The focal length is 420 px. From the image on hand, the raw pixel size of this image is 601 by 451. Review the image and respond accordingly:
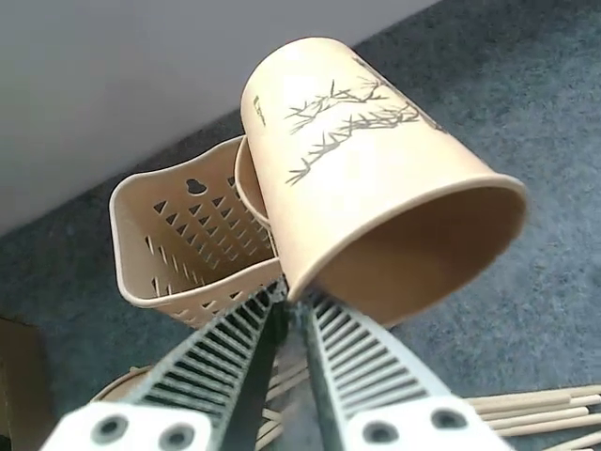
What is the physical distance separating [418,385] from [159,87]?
37.6 cm

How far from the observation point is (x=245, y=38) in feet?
1.290

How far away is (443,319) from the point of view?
1.054 feet

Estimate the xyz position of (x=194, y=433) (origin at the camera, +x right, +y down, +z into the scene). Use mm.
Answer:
(-18, 36, 73)

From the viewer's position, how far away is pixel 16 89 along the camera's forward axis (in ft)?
1.084

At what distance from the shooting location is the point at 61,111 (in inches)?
14.28

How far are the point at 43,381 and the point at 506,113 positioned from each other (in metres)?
0.464

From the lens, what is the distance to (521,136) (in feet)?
1.243

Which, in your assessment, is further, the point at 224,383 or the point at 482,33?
the point at 482,33

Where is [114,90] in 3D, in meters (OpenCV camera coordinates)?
(-0.162, -0.117, 0.371)

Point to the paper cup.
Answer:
[376,188]

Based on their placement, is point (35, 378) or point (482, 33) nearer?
point (35, 378)

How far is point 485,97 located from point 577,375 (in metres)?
0.251

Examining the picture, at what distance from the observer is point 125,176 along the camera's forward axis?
1.432 feet

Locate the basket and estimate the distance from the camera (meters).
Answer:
[179, 236], 0.282 meters

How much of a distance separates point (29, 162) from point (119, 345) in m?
0.185

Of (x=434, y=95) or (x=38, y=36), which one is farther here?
(x=434, y=95)

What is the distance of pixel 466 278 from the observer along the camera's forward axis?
15.0 centimetres

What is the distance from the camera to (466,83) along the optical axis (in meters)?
0.414
